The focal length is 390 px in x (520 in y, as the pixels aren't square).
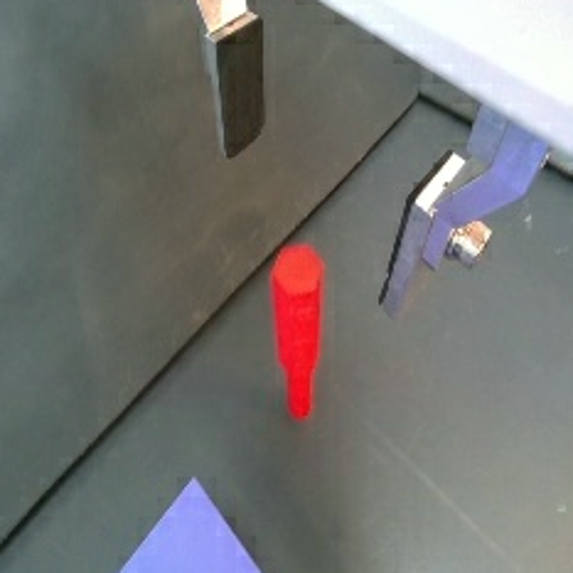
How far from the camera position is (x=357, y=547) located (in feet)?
0.672

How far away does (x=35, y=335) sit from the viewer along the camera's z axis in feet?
0.702

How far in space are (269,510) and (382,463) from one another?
0.225 feet

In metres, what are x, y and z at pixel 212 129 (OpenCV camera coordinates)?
(-0.052, -0.084, 0.272)

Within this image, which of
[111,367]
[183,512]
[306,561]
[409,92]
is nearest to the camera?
[183,512]

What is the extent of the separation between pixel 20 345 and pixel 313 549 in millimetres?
180

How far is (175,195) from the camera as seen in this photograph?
257 millimetres

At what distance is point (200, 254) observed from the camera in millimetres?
266

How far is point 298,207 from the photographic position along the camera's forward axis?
1.019 ft

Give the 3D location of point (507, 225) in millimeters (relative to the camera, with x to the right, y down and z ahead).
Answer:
(182, -38, 314)

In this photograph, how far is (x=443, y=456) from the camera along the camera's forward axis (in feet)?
0.744

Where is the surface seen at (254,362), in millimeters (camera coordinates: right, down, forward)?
(-22, 39, 261)

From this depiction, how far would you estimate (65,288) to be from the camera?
0.222 m

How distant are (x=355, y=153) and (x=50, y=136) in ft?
0.772

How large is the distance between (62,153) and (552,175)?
38.9 cm

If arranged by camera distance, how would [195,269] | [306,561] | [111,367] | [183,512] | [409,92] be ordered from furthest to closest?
[409,92], [195,269], [111,367], [306,561], [183,512]

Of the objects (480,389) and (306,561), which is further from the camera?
(480,389)

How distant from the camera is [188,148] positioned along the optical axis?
0.860 ft

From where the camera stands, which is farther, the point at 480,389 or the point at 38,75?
the point at 480,389

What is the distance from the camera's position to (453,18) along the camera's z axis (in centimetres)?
6.4

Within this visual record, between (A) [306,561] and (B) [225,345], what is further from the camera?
(B) [225,345]

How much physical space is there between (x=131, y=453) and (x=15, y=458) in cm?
5.9

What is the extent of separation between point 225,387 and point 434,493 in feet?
0.441
